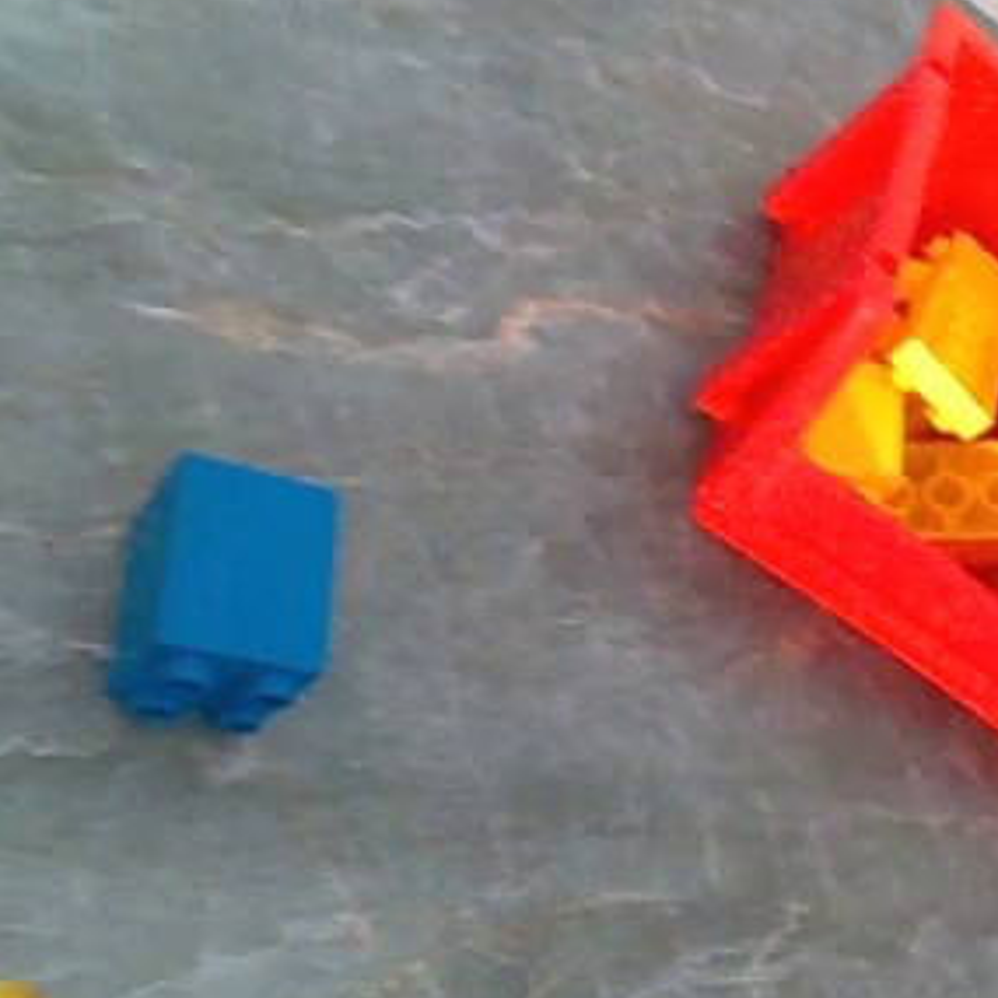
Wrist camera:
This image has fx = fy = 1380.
How wide is the blue block at (229, 551) where the fingers would close on it? (in inches)

1.5 inches

the depth at the blue block at (229, 551)? (in inches)

9.9 inches

